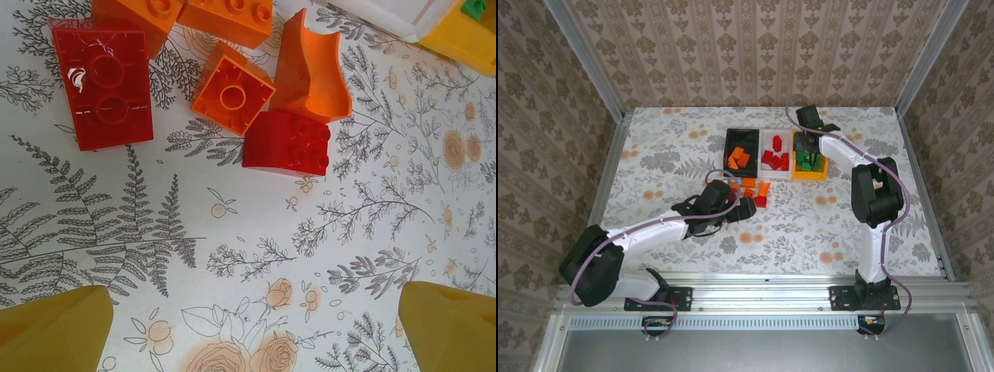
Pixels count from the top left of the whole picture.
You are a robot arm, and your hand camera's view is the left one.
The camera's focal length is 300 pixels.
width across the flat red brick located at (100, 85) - 3.2 cm.
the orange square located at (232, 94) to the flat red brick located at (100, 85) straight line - 6.1 cm.
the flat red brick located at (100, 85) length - 4.7 cm.
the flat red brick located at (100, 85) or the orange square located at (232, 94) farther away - The orange square.
